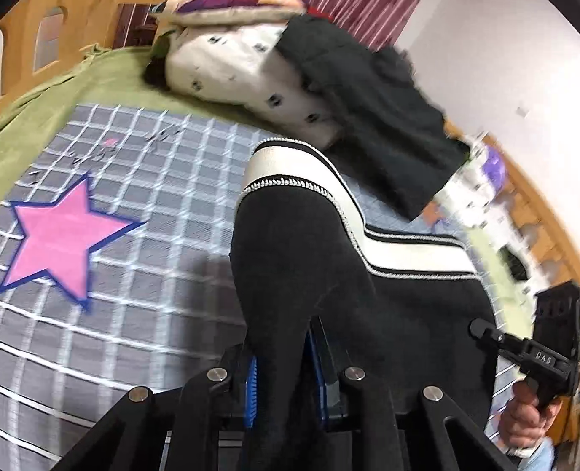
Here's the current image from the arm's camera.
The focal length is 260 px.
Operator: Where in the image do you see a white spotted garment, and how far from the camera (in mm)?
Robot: (242, 68), 411 millimeters
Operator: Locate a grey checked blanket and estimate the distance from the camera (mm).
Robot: (153, 201), 274 millimeters
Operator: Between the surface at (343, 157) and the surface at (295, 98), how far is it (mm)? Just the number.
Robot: 169
